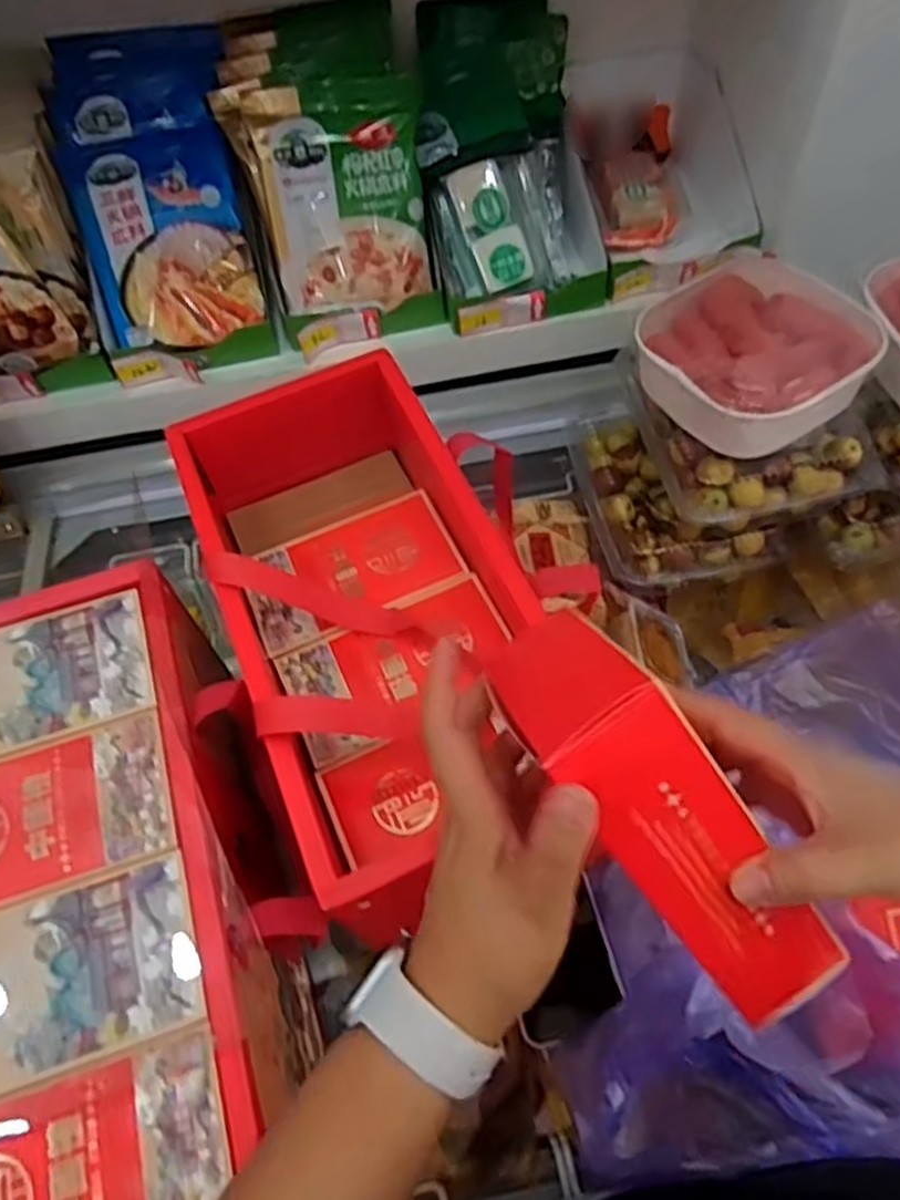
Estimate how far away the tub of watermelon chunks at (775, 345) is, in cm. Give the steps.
Endpoints: (663, 412), (850, 297)
True span ≈ 18.2 cm
Apparent span = √((850 - 663)² + (412 - 297)²) = 220 px
Focal length ≈ 790 px
Distance = focal length × true span / apparent span = 790 × 18.2 / 220 = 65.4 cm
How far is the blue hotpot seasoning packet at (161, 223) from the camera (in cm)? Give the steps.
Endpoints: (139, 136), (193, 351)
True span ≈ 23.7 cm
Apparent span = √((193 - 139)² + (351 - 136)²) = 222 px
Distance = focal length × true span / apparent span = 790 × 23.7 / 222 = 84.3 cm
